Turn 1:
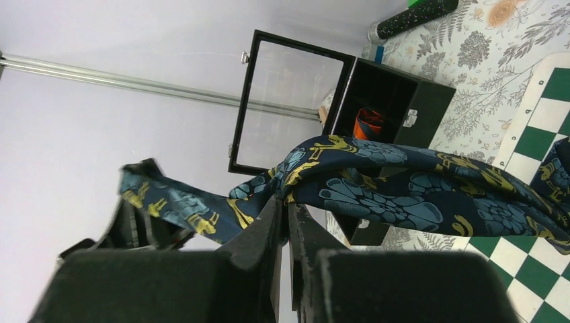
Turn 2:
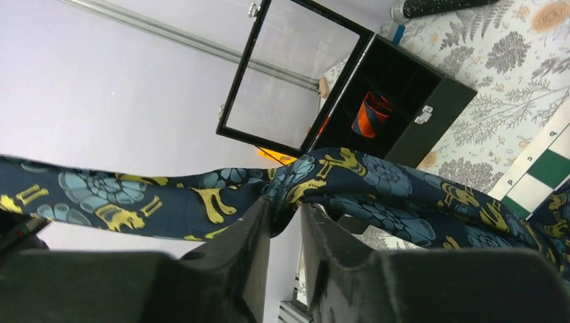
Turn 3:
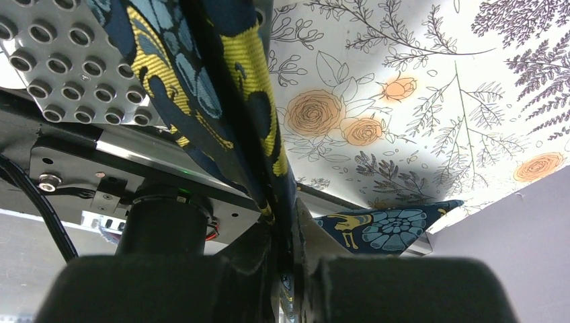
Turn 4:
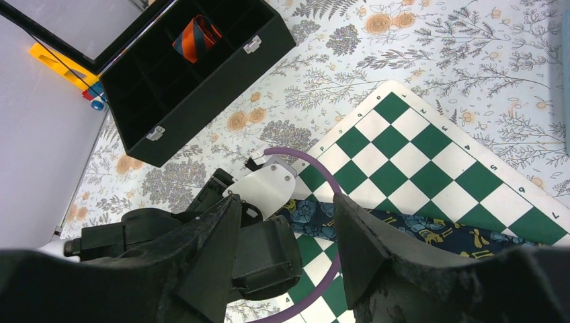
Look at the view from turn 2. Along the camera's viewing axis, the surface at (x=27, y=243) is 235 millimeters out.
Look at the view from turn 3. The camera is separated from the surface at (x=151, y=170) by 220 millimeters.
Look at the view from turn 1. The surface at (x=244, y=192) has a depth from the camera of 184 millimeters.
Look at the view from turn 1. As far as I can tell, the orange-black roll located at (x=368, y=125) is 596 millimeters from the camera.
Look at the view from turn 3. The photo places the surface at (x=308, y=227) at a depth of 98 millimeters.
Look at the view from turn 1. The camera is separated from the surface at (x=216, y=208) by 194 millimeters.
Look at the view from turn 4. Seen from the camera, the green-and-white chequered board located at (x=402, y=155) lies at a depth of 391 millimeters.
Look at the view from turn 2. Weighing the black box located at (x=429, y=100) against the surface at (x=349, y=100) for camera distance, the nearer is the black box located at (x=429, y=100).
